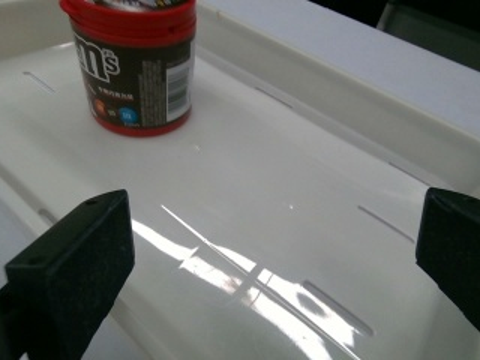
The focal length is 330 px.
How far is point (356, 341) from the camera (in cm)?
14.3
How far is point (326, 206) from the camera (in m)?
0.191
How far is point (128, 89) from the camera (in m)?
0.173
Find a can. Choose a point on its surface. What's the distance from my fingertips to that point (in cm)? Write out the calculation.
Where the fingertips would meet: at (271, 198), depth ≈ 11.2 cm
Can: at (134, 44), depth ≈ 15.6 cm
Forward = object depth - fingertip depth = 15.6 - 11.2 = 4.4 cm
Right of the fingertips ≈ -6.2 cm
Down from the fingertips ≈ -7.2 cm
Straight-line distance = sqrt(forward^2 + right^2 + down^2) = sqrt(4.4^2 + (-6.2)^2 + (-7.2)^2) = 10.5 cm
